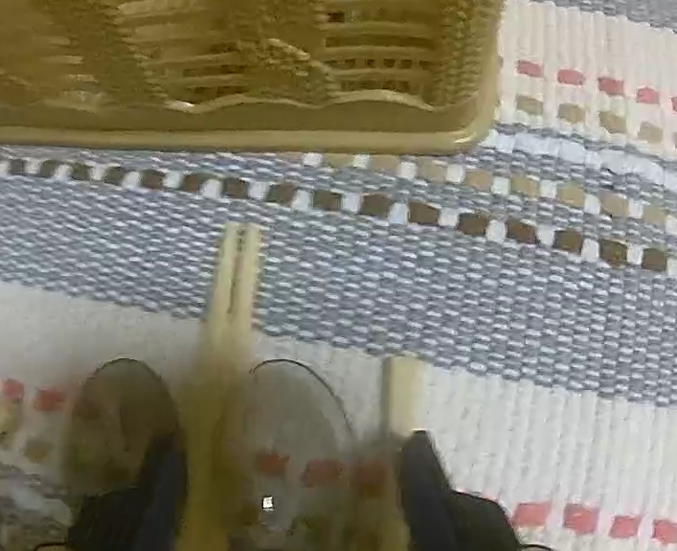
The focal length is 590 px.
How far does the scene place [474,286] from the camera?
0.147m

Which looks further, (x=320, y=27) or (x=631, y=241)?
(x=631, y=241)

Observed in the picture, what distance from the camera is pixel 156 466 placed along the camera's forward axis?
0.332ft

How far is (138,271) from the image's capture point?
0.513ft

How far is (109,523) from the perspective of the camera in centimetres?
8.2

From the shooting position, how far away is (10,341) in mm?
154

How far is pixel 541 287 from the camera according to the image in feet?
0.478

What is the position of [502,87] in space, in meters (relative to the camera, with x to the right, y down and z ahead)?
(0.049, -0.056, 0.165)

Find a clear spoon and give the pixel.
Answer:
[298, 441]

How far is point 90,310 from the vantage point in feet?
0.506

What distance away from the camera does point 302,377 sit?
0.472 ft

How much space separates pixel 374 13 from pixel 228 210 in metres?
0.069

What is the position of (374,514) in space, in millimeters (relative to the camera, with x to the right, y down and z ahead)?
(9, 56, 132)

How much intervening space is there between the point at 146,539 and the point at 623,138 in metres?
0.159

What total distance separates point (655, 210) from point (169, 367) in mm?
140

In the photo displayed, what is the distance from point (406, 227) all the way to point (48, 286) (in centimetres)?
10.4
